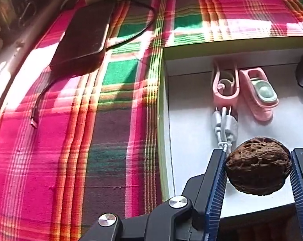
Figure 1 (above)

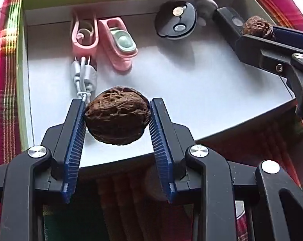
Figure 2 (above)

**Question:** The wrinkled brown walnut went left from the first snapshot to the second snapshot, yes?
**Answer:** yes

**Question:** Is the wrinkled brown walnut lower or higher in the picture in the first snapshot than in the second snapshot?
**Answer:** lower

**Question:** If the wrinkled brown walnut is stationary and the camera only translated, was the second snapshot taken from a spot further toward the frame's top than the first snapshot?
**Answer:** no

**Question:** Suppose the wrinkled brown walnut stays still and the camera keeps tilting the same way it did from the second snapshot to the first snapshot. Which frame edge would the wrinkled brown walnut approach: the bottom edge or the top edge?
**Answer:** the bottom edge

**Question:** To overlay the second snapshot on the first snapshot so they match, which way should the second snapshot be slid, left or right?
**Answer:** right

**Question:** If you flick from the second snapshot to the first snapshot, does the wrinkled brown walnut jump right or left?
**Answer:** right

